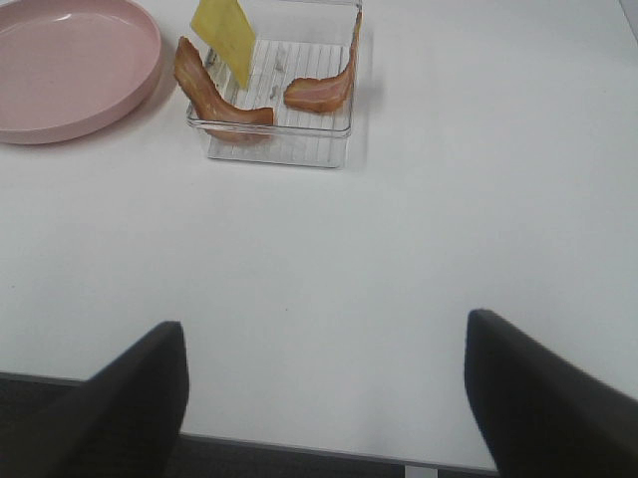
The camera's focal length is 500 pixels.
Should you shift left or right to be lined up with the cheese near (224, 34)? Left.
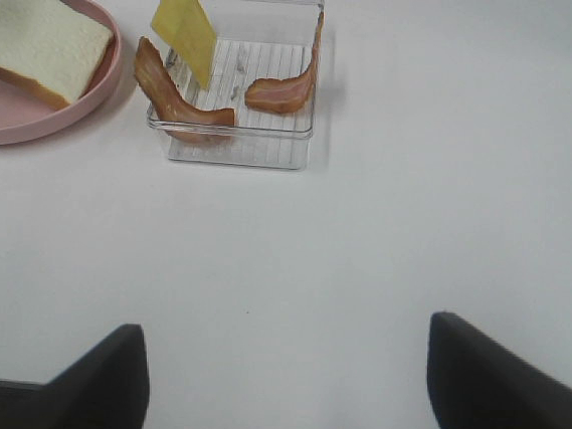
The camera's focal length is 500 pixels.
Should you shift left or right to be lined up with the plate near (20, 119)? Left.
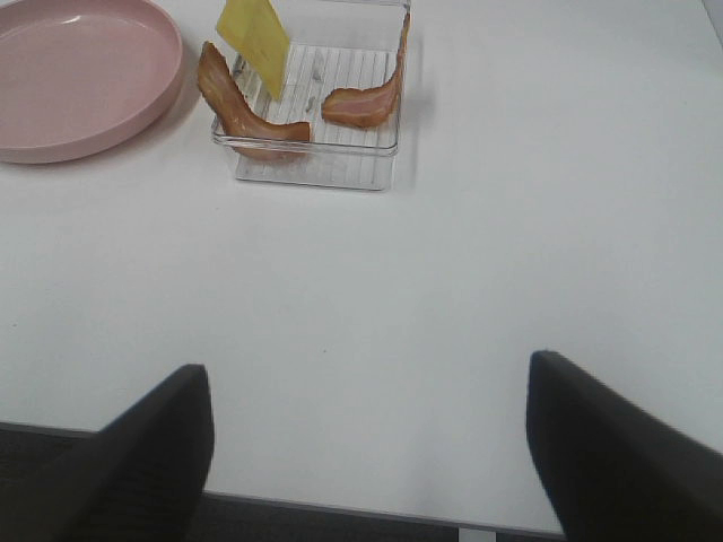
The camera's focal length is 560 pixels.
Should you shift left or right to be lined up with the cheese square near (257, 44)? Left.
